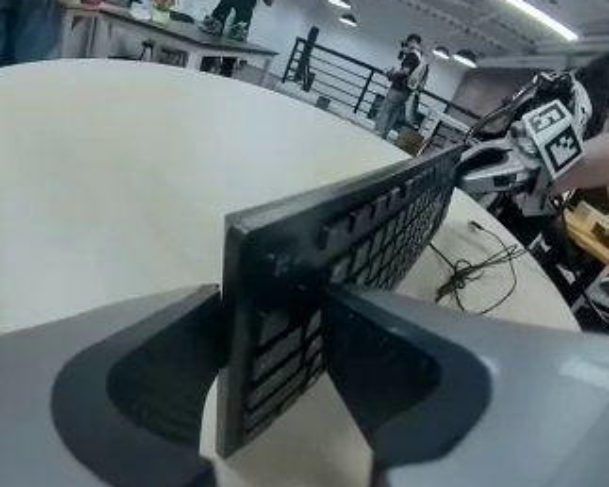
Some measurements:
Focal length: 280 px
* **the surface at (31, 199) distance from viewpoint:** 6.9 inches
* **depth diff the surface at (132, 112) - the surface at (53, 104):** 2.9 inches
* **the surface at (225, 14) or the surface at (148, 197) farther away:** The surface at (225, 14)
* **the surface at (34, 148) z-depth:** 8.2 inches
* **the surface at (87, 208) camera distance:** 7.9 inches
